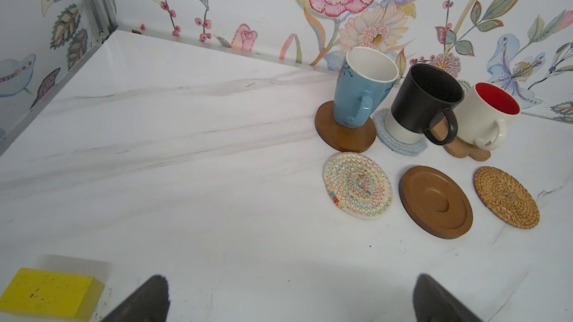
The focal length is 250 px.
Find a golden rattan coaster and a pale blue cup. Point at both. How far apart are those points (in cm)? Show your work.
Golden rattan coaster: pixel (501, 192), depth ≈ 42.3 cm
Pale blue cup: pixel (358, 85), depth ≈ 35.6 cm
Offset in the image plane ≈ 29.9 cm
Depth offset = 42.3 − 35.6 = 6.7 cm
Straight-line distance = √(offset in the image plane² + depth offset²) = √(29.9² + 6.7²) = 30.6 cm
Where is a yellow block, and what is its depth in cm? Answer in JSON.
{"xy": [39, 294], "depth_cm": 20.8}
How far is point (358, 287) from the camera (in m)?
0.291
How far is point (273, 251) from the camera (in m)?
0.294
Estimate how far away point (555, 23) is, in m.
0.508
